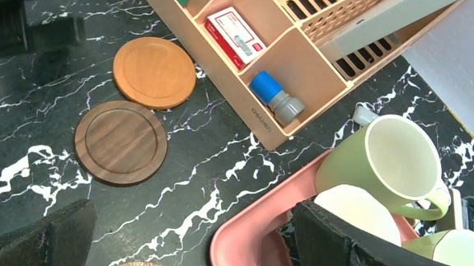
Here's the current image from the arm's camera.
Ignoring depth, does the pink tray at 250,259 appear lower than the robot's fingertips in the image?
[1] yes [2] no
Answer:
1
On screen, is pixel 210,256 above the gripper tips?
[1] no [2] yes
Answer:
1
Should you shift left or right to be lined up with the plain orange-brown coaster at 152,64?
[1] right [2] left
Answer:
2
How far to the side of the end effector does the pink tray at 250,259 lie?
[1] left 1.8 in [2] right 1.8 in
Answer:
2
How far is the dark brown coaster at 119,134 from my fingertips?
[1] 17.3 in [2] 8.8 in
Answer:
2
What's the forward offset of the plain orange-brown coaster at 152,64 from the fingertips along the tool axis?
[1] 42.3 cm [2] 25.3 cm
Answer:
2
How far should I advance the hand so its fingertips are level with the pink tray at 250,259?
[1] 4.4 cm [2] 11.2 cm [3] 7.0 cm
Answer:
3
